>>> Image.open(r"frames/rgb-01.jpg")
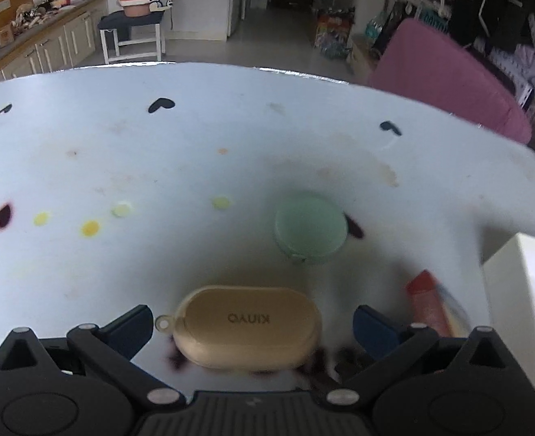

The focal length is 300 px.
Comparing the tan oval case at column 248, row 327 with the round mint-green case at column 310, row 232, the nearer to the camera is the tan oval case.
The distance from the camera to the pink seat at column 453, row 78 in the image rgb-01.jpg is 67 cm.
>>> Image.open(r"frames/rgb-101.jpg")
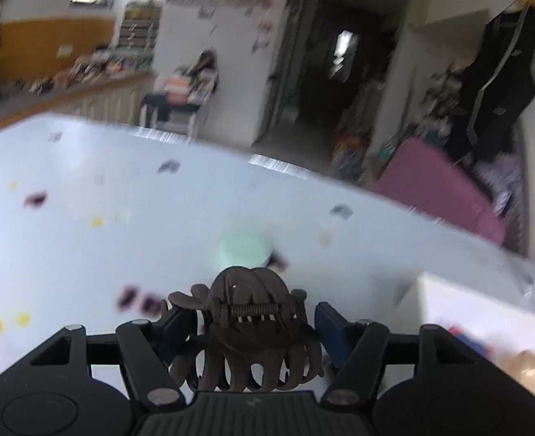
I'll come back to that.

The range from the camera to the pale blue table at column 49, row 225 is 26 cm.
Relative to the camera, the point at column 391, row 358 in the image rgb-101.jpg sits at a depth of 9 cm.
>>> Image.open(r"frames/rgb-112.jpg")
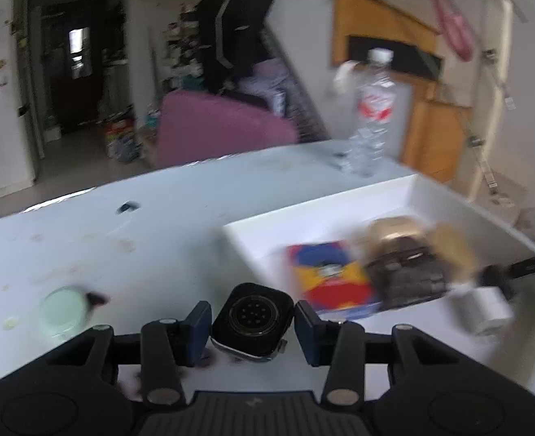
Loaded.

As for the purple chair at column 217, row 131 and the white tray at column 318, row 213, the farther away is the purple chair.
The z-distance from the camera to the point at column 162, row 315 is 24 cm.
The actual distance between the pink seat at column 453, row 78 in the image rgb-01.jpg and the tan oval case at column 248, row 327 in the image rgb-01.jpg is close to 88 cm.
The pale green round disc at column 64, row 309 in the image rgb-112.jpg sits 21 cm from the camera.
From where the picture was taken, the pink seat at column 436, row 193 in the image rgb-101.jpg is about 84 cm away.
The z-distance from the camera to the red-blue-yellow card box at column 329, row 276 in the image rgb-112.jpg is 26 cm.
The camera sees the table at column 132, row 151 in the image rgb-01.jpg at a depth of 25 cm.
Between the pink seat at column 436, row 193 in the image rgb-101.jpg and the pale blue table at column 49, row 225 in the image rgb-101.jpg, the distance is 95 cm.
